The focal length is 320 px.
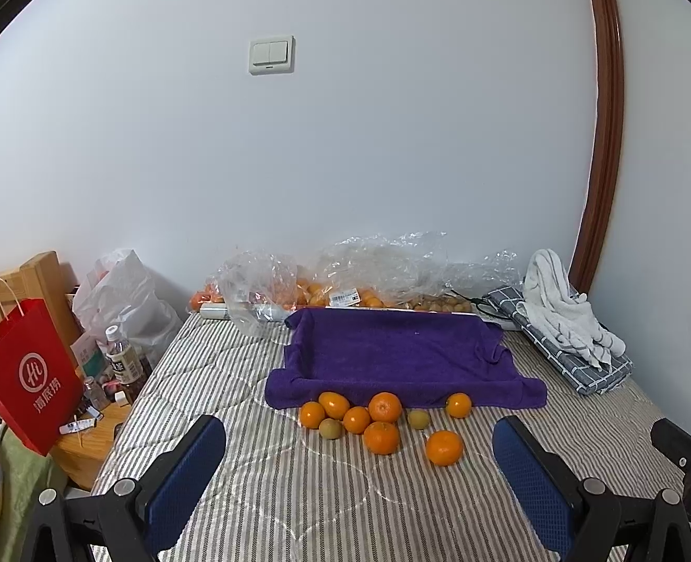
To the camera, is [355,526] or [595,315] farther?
[595,315]

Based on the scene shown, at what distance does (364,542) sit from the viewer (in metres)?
0.221

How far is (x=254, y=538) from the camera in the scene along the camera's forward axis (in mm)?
217

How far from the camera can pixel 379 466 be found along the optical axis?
30.9 cm

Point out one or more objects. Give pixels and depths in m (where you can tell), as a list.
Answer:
- red paper bag [25,376]
- purple towel-lined tray [396,361]: 0.485 m

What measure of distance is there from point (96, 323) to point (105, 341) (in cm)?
5.4

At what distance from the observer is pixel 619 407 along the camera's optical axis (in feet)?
1.207

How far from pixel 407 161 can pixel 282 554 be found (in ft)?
2.204

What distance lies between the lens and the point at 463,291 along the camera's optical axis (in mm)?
673

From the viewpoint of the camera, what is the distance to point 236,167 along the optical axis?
61.5 centimetres

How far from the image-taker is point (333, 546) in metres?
0.216

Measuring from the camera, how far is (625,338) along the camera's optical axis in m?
0.546

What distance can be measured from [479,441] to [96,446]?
71.0cm

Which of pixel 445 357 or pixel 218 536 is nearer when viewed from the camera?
pixel 218 536

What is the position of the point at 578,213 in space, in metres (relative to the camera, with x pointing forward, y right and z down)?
(0.672, 0.604, -0.202)

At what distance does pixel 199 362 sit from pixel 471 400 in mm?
412

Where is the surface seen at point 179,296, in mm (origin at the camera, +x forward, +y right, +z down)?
(723, -411, 27)

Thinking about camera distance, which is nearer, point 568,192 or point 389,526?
point 389,526
